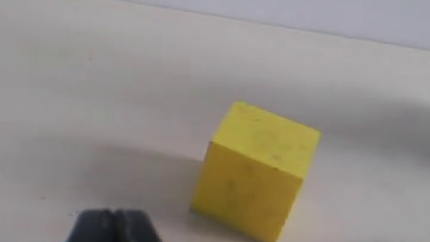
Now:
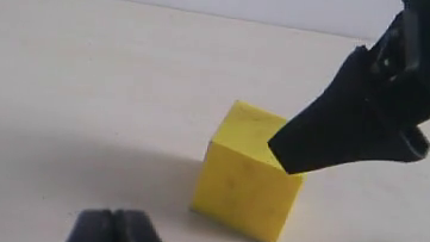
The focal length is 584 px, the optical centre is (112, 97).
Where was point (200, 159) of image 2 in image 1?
[200, 159]
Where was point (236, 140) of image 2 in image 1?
[236, 140]
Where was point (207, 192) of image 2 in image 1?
[207, 192]
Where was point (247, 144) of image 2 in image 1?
[247, 144]
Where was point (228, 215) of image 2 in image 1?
[228, 215]
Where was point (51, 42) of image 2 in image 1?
[51, 42]
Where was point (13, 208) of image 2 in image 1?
[13, 208]
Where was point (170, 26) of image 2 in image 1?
[170, 27]
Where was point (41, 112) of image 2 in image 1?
[41, 112]
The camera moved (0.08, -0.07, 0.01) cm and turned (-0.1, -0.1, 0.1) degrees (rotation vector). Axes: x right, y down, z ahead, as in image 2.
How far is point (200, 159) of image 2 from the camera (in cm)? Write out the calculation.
In image 1: (200, 159)
Lens distortion: small
With the camera's turn undone = (200, 159) rotated by (0.1, 0.1, -0.1) degrees = (201, 158)
Parallax in x = 201 - 200 = 1 px, too small to triangulate
Estimated depth ≈ 45.3 cm
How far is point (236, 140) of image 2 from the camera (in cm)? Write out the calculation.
In image 1: (236, 140)
Lens distortion: small
With the camera's turn undone = (236, 140) rotated by (0.1, 0.1, -0.1) degrees = (237, 139)
Parallax in x = 237 - 236 = 1 px, too small to triangulate
Estimated depth ≈ 37.1 cm
